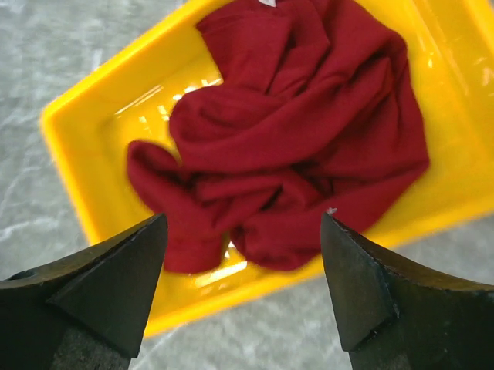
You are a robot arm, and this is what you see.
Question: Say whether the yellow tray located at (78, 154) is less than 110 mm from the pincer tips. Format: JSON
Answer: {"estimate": false}

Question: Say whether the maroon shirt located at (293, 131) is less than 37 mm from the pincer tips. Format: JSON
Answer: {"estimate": false}

